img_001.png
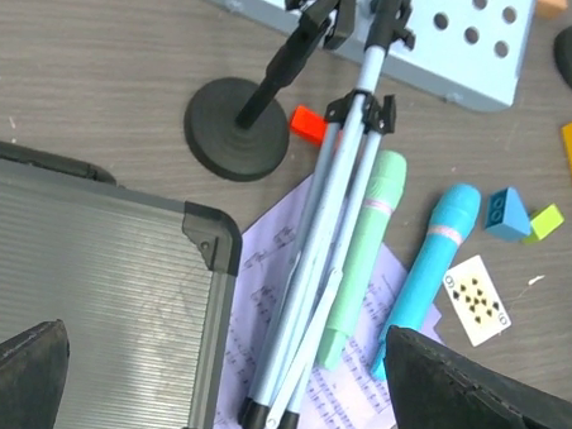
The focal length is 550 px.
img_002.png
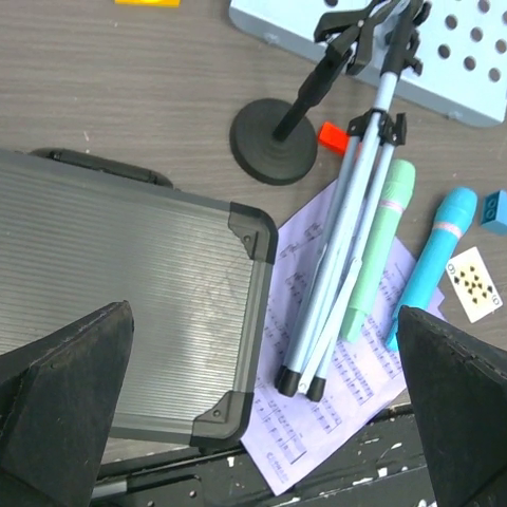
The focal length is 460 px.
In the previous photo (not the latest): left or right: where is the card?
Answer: right
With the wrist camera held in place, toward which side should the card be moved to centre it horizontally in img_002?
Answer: left
